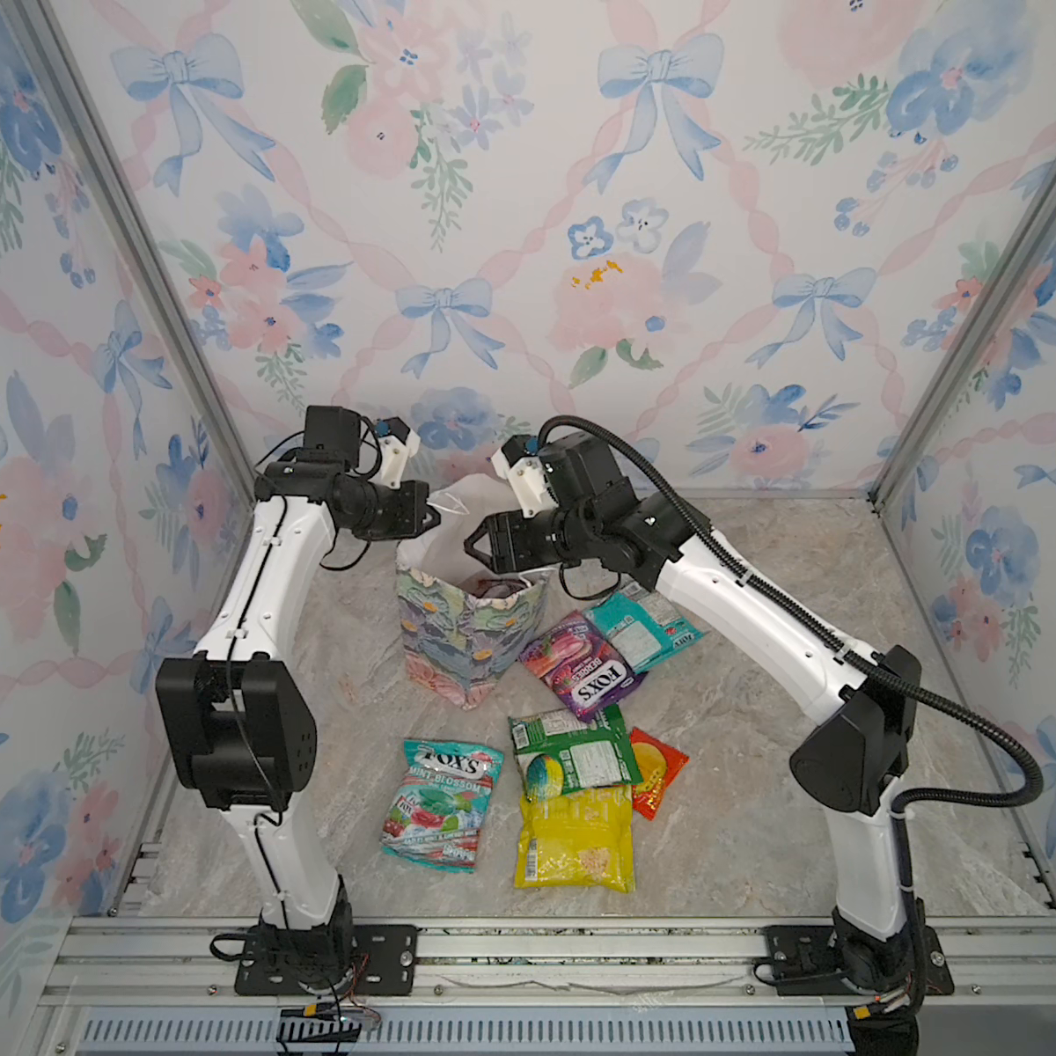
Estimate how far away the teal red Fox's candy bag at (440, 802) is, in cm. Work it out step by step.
Physical size ≈ 11.6 cm
Opposite edges: (395, 792), (484, 813)
Apparent size = √((484 − 395)² + (813 − 792)²) = 91 px
Focal length ≈ 660 px
Depth = focal length × physical size / apparent size = 660 × 11.6 / 91 = 84.1 cm
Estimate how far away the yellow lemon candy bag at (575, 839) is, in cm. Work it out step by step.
Physical size ≈ 14.9 cm
Opposite edges: (516, 839), (634, 839)
Apparent size = 634 − 516 = 118 px
Depth = focal length × physical size / apparent size = 660 × 14.9 / 118 = 83.3 cm
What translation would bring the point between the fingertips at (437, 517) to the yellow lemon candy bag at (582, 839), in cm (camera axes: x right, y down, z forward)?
18.9, 40.7, -5.7
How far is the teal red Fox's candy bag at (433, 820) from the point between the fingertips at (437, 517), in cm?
38.9
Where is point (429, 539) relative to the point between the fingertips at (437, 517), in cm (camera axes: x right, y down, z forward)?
-0.8, 3.0, -1.4
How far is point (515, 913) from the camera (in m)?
0.791
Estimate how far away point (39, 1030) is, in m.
0.719
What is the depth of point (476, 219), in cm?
89.6
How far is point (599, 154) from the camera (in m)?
0.837
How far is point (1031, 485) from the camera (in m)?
0.911
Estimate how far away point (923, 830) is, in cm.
85.3
